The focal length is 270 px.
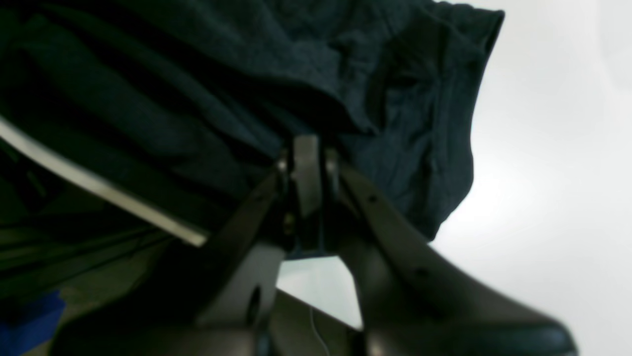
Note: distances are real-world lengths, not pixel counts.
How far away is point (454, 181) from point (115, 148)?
17.9 centimetres

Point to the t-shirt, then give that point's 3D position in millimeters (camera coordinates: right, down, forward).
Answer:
(296,65), at (-10, -55, 132)

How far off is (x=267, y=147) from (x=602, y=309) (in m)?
0.249

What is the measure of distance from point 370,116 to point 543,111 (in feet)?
0.416

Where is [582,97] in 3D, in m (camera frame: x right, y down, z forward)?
(0.184, -0.056, 0.185)

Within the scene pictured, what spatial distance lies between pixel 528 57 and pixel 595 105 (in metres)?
0.062

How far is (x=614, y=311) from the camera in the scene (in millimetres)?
183

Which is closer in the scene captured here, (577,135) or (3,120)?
(3,120)

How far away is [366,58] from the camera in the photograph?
148 millimetres

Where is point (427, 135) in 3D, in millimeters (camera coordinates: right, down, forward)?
(64, -25, 156)

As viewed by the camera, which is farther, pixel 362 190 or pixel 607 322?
pixel 607 322

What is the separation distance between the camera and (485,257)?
168 millimetres

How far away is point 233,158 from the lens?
0.448 feet

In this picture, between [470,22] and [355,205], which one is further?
[470,22]

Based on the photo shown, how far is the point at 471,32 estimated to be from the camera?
155 mm

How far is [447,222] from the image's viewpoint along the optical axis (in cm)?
16.4

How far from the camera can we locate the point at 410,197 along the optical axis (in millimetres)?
152

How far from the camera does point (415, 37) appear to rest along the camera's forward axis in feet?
0.492
